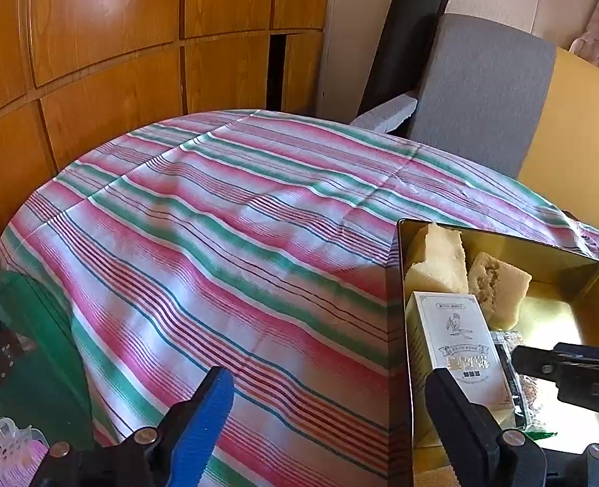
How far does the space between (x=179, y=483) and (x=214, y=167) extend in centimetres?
43.3

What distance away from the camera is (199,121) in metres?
0.60

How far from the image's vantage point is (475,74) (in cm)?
77.9

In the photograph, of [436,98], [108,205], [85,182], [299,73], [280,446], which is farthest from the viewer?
[299,73]

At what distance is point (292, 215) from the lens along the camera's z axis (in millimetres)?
359

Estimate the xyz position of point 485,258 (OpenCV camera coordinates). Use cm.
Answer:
(17.5, 1.0, 26.8)

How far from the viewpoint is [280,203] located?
0.38 meters

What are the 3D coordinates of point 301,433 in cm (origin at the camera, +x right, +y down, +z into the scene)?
(0.0, 12.0, 18.0)

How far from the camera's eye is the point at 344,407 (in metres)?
0.20

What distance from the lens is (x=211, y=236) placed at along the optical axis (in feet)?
1.06

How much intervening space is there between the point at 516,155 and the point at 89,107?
1117 millimetres

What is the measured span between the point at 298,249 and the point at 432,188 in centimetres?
23.3

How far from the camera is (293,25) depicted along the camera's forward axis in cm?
98.8

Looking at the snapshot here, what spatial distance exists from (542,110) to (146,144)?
3.358ft

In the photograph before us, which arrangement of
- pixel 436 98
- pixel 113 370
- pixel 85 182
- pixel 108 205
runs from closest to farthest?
pixel 113 370 < pixel 108 205 < pixel 85 182 < pixel 436 98

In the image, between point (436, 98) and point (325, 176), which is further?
point (436, 98)

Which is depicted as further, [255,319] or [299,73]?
[299,73]

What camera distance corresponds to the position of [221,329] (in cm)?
24.2

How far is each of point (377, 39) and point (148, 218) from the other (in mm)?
1211

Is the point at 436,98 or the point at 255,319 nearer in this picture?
the point at 255,319

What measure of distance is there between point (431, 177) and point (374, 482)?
1.373 feet

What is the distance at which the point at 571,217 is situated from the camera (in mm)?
498

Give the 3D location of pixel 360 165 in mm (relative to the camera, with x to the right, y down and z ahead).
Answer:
(89, -118, 466)
